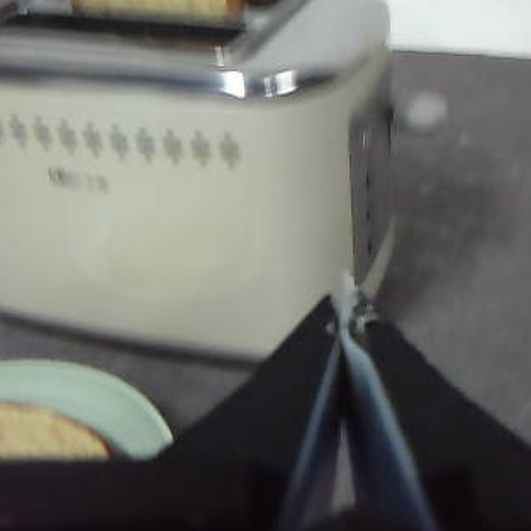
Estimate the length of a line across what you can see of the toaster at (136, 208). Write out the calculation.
Actual size ~ 17.4 cm
Opposite edges: (133, 339), (141, 15)
Apparent size = sqrt((141 - 133)**2 + (339 - 15)**2) = 324 px
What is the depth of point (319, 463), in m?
0.101
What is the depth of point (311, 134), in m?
0.342
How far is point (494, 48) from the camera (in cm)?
79.5
